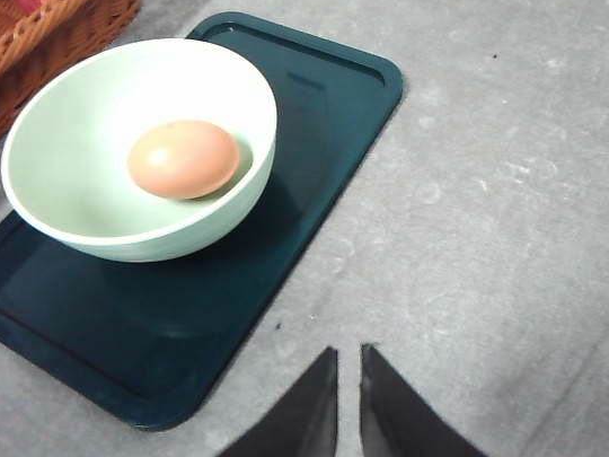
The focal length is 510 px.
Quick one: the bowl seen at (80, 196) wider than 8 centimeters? yes
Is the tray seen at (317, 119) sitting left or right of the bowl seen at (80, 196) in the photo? right
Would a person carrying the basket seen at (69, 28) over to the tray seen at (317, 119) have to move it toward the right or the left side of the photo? right
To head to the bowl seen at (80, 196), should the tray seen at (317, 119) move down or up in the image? down
